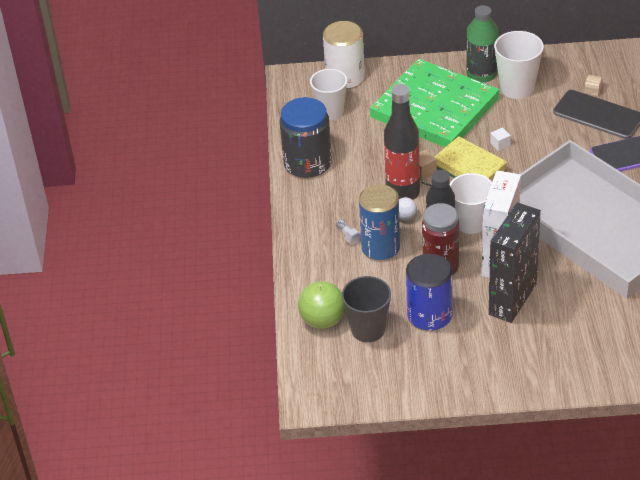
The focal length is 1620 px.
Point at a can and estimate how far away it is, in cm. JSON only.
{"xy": [379, 222], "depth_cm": 267.0}
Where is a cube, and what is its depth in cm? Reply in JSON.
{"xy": [500, 139], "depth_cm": 289.9}
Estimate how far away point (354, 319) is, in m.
2.57
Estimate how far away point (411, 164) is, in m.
2.78
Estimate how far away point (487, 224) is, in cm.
261.2
